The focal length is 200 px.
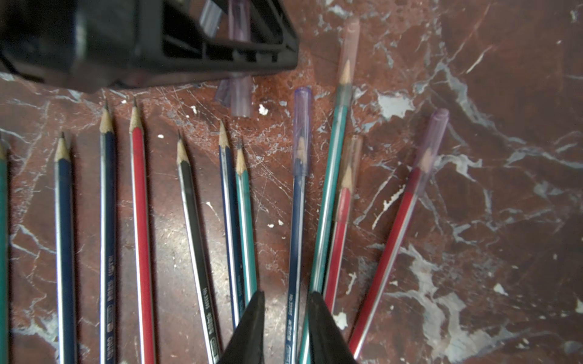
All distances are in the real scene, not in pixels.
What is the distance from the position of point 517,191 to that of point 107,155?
0.24 metres

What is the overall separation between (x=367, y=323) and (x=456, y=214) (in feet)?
0.26

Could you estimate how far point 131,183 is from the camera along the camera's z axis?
0.12 metres

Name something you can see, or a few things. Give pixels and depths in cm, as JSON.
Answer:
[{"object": "purple protective cover", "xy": [302, 125], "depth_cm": 11.9}, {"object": "blue pencil", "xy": [296, 237], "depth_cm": 12.1}]

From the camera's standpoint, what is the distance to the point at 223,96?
4.84 inches

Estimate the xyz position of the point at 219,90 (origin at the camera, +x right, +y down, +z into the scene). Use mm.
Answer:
(-39, -52, 123)

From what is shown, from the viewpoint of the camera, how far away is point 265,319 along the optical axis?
0.12 meters

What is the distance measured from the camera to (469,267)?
0.12 meters

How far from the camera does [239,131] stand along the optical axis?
4.92 inches

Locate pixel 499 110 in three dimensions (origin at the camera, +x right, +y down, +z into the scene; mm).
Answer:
(125, -40, 120)

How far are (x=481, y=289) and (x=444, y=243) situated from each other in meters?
0.03

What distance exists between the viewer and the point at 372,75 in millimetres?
123

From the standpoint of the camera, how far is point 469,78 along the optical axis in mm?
121

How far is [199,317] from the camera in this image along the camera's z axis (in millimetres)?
126

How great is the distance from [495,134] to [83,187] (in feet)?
0.83
